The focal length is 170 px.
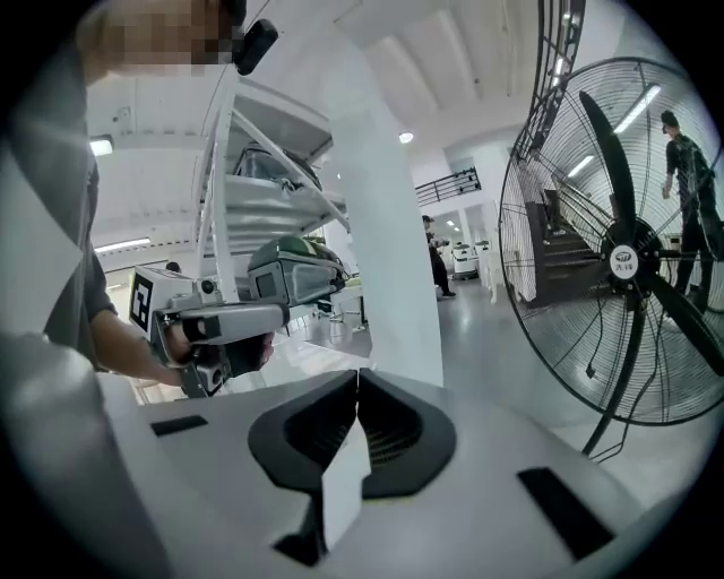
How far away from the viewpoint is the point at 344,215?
64.3 centimetres

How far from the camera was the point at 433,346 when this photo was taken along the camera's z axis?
660 mm

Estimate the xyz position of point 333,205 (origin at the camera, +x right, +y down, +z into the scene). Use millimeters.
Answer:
(-116, -305, 609)

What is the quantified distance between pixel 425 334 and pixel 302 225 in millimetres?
846

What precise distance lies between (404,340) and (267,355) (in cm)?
50.3

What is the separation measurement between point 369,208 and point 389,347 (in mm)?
521

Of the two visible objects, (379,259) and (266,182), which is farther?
(379,259)

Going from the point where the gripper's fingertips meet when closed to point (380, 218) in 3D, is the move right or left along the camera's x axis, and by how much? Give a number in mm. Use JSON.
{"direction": "right", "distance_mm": 68}

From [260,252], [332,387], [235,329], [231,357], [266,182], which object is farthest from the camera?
[260,252]

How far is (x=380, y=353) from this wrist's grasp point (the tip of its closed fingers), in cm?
58.2

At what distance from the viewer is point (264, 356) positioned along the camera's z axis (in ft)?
0.603

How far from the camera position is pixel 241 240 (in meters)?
0.810

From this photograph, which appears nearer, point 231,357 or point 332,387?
point 332,387

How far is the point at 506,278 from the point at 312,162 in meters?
1.107

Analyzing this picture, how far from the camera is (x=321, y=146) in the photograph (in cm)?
77.4

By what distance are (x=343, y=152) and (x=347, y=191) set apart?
178 mm

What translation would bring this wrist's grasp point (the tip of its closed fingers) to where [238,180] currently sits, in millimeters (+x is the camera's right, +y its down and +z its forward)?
(-325, -330, 241)

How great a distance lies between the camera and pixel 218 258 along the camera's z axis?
0.297 meters

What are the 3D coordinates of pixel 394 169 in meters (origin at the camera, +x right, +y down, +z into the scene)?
(0.116, -0.437, 0.563)

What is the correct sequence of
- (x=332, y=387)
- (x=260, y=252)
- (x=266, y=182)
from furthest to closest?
1. (x=260, y=252)
2. (x=266, y=182)
3. (x=332, y=387)

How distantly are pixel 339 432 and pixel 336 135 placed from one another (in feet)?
2.868

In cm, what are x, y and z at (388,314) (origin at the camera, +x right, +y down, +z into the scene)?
(9.1, 10.9, 60.6)

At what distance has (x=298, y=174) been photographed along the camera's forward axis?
47.8cm

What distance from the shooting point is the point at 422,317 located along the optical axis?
0.603 meters

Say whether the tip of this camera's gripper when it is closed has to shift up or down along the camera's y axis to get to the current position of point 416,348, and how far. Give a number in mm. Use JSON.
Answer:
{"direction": "down", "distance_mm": 183}

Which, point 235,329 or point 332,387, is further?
point 235,329

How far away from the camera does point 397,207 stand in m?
0.579
